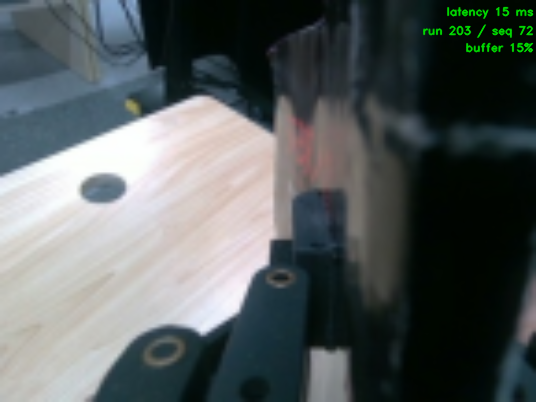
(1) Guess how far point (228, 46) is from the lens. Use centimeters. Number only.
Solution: 162.2
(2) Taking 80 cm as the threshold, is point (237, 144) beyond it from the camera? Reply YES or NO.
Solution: NO.
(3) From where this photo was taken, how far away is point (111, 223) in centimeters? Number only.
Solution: 41.1
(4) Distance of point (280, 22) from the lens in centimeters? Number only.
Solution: 140.7
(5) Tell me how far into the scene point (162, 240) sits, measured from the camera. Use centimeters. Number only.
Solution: 40.7
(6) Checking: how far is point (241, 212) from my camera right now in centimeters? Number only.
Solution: 45.4
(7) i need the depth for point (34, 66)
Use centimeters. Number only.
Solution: 163.5
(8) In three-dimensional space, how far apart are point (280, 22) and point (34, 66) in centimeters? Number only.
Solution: 108.6
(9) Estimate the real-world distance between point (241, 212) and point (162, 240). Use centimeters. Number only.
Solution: 10.0
